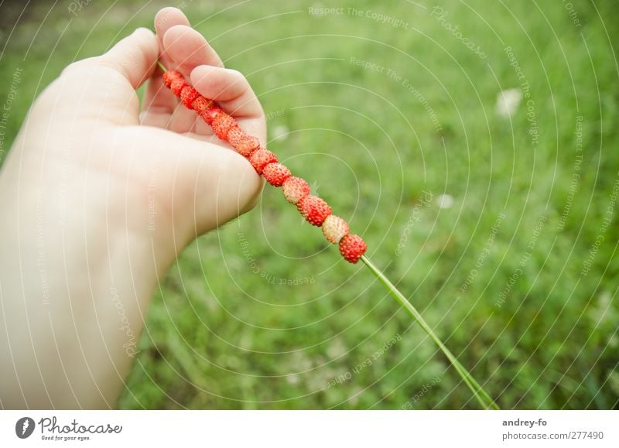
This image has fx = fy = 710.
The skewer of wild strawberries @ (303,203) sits 28.7 centimeters from the camera.
